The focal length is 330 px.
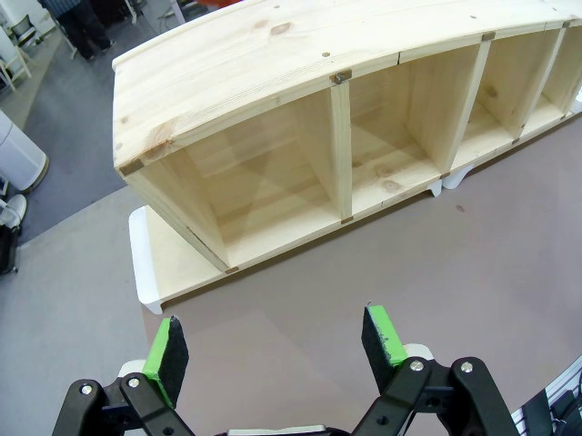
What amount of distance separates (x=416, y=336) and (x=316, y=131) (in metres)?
0.336

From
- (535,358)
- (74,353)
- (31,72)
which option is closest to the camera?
(535,358)

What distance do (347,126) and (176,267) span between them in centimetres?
36.2

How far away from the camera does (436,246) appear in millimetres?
517

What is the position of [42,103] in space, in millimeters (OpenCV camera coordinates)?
(-2407, -1161, 2393)

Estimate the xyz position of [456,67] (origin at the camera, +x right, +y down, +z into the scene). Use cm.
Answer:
(20.3, -19.0, 33.7)

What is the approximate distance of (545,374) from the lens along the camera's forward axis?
0.379 metres

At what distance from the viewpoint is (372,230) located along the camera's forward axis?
551mm

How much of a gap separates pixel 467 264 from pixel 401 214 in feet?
0.477

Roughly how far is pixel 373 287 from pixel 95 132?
215.7cm

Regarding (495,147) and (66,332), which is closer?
(495,147)

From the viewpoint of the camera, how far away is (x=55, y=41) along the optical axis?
3.237m

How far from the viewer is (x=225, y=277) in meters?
0.558

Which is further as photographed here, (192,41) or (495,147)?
(495,147)

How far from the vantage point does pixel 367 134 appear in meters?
0.557

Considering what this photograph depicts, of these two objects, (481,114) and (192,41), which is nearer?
(192,41)

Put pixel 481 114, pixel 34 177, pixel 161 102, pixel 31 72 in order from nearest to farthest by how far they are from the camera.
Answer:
pixel 161 102 < pixel 481 114 < pixel 34 177 < pixel 31 72

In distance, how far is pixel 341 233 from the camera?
0.558 metres

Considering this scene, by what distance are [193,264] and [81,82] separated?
282.3 cm

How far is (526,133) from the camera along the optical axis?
1.669ft

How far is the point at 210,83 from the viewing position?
28.6cm

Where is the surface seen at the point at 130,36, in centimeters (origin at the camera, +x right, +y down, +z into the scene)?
(-150.6, -175.0, 249.5)

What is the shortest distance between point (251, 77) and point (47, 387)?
181.0 centimetres
